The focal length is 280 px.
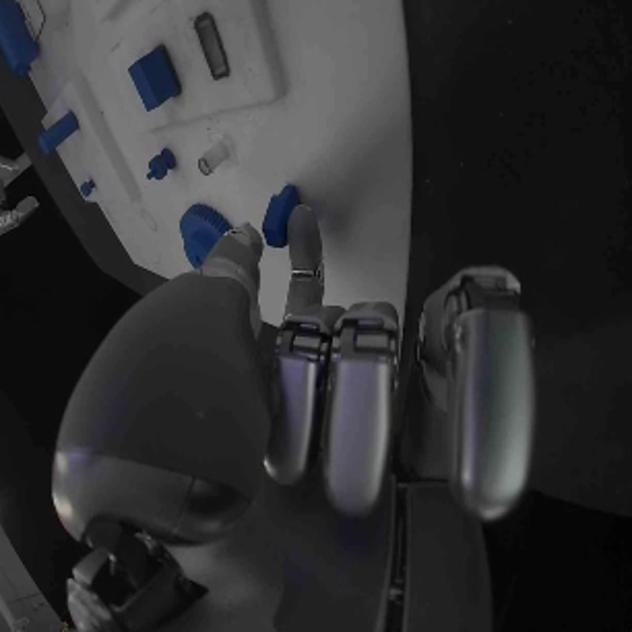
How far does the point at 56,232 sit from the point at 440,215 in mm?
1310

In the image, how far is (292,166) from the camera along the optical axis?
0.134m

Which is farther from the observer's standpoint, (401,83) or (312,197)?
(312,197)

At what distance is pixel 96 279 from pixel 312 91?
1.268m

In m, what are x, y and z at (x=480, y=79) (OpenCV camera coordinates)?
(0.062, -0.062, 0.078)

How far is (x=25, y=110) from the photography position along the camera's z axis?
0.236m

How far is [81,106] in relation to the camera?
14.5cm

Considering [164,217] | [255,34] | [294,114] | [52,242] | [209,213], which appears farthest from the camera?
[52,242]

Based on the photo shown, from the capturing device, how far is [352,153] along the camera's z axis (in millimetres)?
116

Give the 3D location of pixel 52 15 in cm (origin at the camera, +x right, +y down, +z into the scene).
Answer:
(-16.7, -16.3, 8.5)

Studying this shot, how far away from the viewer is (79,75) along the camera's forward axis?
5.24 inches

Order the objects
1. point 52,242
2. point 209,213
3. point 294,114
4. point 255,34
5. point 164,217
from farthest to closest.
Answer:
point 52,242, point 164,217, point 209,213, point 294,114, point 255,34

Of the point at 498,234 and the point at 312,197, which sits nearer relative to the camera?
the point at 498,234

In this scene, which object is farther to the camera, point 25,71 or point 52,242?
point 52,242

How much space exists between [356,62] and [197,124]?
10.0cm

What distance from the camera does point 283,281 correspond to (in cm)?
20.5

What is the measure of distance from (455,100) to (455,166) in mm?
23

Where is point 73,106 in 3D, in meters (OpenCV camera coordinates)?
(-0.198, -0.142, 0.148)

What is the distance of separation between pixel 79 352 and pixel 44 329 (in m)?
0.171

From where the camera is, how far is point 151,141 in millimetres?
162

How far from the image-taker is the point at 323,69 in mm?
94

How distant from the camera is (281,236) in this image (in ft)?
0.445

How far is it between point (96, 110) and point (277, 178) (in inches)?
6.76
